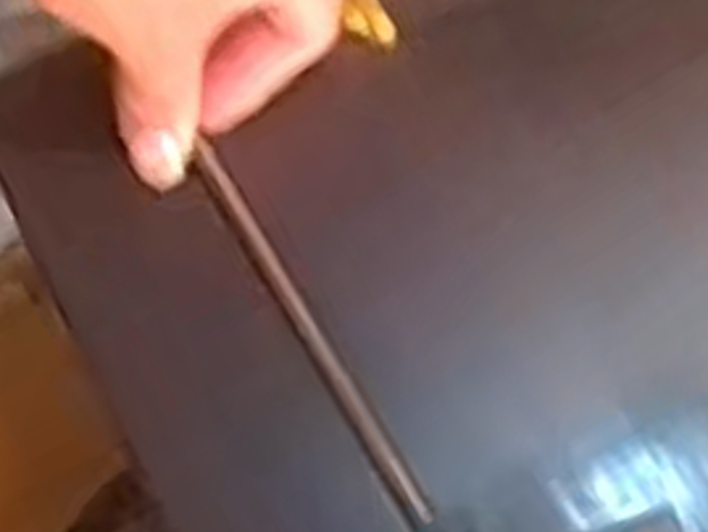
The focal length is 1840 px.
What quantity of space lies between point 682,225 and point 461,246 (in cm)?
6.4

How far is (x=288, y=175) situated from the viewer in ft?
1.791

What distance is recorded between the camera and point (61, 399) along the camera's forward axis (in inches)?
31.27

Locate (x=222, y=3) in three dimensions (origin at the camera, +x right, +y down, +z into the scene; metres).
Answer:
(-0.034, -0.068, 0.479)

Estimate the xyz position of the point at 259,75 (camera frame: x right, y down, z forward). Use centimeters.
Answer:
(-2.7, -5.4, 52.3)

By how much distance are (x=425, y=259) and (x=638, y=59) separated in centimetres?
8.7

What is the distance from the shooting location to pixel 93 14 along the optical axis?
460 mm

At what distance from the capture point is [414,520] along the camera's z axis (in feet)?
1.687

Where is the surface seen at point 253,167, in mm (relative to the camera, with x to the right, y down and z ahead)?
(-30, -29, 545)

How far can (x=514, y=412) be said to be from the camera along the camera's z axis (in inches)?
20.47

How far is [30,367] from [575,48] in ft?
1.018

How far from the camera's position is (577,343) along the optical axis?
1.713 feet

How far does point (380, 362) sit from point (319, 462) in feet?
0.110

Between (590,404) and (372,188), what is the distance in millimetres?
91

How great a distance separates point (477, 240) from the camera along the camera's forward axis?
53.5 cm

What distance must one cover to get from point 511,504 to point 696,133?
0.395 feet

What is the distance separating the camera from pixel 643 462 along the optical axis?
1.662ft

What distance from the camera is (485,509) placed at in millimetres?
511
